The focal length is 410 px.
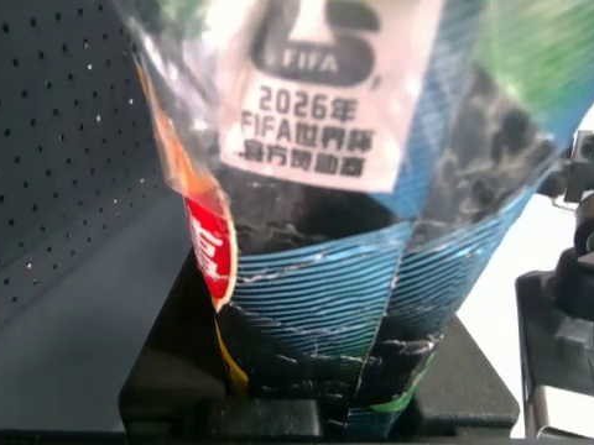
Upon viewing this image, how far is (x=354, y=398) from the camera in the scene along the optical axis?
2.65 inches

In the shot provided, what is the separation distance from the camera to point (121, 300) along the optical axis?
385mm

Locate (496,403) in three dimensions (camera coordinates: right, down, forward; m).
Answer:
(0.033, 0.030, 0.071)

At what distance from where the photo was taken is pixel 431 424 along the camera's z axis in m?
0.07

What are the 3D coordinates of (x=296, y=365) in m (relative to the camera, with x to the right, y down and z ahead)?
(0.000, 0.022, 0.063)

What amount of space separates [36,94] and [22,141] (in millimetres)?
40

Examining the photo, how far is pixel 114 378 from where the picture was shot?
0.32 metres

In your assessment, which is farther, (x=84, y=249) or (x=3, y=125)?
(x=84, y=249)

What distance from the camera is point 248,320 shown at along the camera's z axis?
0.06 metres

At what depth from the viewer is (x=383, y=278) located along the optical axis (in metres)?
0.05

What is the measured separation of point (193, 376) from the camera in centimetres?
7.1

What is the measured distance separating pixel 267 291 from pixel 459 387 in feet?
0.14

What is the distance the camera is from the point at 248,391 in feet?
0.23

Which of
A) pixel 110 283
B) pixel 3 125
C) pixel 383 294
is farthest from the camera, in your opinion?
pixel 110 283

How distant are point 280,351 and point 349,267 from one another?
0.063 ft

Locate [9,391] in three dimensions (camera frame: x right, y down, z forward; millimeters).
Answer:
(-222, 131, 292)

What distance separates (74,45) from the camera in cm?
34.0

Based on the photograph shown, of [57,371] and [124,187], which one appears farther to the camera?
[124,187]

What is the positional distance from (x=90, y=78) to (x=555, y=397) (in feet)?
1.99

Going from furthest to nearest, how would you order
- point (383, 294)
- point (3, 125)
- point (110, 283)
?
point (110, 283)
point (3, 125)
point (383, 294)

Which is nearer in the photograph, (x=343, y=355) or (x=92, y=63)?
(x=343, y=355)

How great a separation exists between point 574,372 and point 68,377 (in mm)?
567
